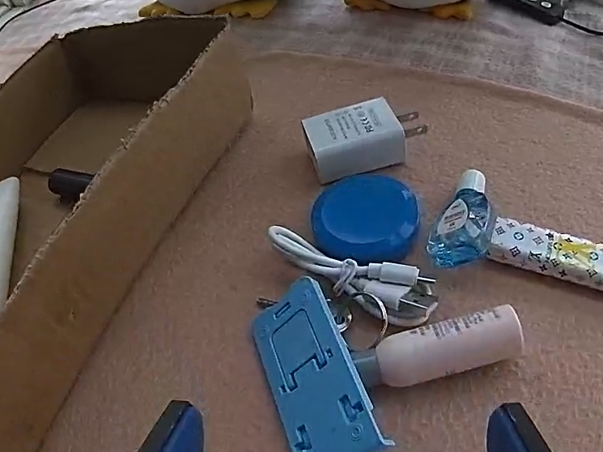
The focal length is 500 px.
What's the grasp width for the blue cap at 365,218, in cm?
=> Roughly 4.8 cm.
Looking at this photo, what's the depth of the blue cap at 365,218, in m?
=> Roughly 0.220 m.
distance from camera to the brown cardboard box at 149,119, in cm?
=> Roughly 19.7 cm.
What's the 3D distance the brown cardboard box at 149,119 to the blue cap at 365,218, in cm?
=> Roughly 10.5 cm.
